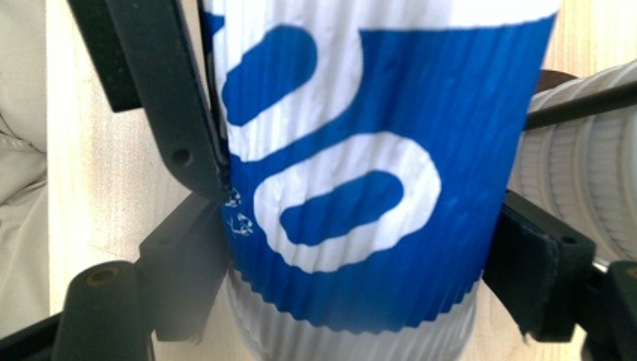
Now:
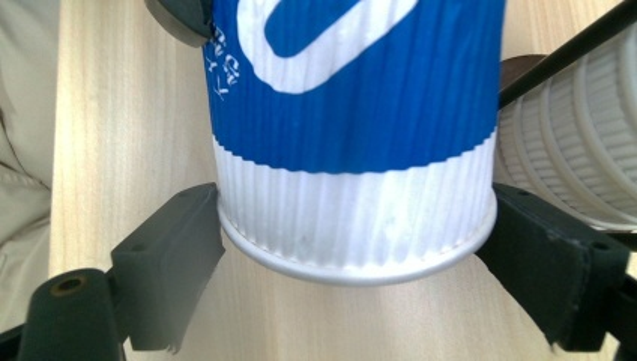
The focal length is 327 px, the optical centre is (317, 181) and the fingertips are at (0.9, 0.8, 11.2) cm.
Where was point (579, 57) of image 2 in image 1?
[586, 116]
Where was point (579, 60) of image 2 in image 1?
[586, 118]
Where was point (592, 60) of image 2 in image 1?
[599, 120]
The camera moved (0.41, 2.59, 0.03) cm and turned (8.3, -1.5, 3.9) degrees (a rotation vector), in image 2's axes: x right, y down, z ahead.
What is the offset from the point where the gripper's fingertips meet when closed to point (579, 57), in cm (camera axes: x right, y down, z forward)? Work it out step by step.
Match in image 1: (586, 116)
Lens distortion: small
Without the rotation = (586, 116) rotated by (-8.3, 1.5, -3.9) degrees = (591, 145)
Shift in y = 145 - 57 = 88 px
Pixels from centre = 145 - 181 = -36 px
Depth = (focal length * move down - pixels from centre * move ahead) / shift = (327 * 2.59 - (-36) * 0.03) / 88 = (846.93 - (-1.08)) / 88 = 848.01 / 88 = 9.6 cm
Right of the camera = (x - centre x) * depth / focal length = (579 - 317) * 9.6 / 327 = 7.7 cm
Down from the camera = (y - centre y) * depth / focal length = (57 - 181) * 9.6 / 327 = -3.6 cm
From the fingertips = (right, down, depth) - fingertips = (7.7, -3.6, 9.6) - (0.9, 0.8, 11.2) = (6.8, -4.4, -1.6) cm
Between the fingers? no
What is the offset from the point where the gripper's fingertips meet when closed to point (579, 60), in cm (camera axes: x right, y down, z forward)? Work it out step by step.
Match in image 1: (586, 118)
Lens distortion: small
Without the rotation = (586, 118) rotated by (-8.3, 1.5, -3.9) degrees = (591, 147)
Shift in y = 147 - 60 = 87 px
Pixels from centre = 147 - 181 = -34 px
Depth = (focal length * move down - pixels from centre * move ahead) / shift = (327 * 2.59 - (-34) * 0.03) / 87 = (846.93 - (-1.02)) / 87 = 847.95 / 87 = 9.7 cm
Right of the camera = (x - centre x) * depth / focal length = (579 - 317) * 9.7 / 327 = 7.8 cm
Down from the camera = (y - centre y) * depth / focal length = (60 - 181) * 9.7 / 327 = -3.6 cm
From the fingertips = (right, down, depth) - fingertips = (7.8, -3.6, 9.7) - (0.9, 0.8, 11.2) = (6.9, -4.4, -1.5) cm
Between the fingers? no
